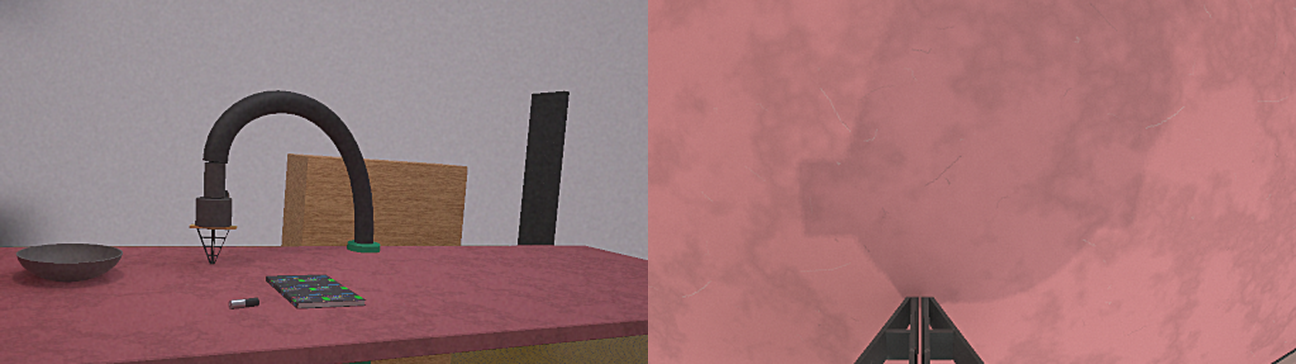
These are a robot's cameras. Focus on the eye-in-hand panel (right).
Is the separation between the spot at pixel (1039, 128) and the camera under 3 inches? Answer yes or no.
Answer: No.
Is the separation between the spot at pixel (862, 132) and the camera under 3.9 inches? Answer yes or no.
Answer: No.
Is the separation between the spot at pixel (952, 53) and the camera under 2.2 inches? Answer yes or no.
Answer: No.
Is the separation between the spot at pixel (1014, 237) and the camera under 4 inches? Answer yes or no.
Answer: No.
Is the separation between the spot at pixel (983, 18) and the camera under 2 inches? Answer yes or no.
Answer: No.
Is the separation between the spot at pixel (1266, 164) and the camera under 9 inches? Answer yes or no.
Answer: Yes.
